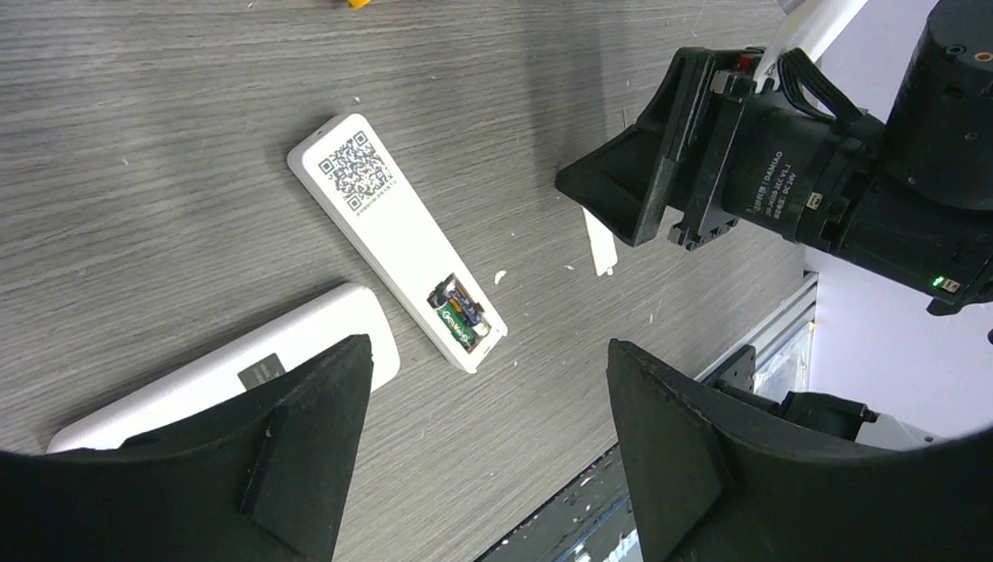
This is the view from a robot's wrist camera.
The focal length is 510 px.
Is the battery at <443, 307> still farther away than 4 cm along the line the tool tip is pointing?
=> yes
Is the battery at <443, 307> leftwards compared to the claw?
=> yes
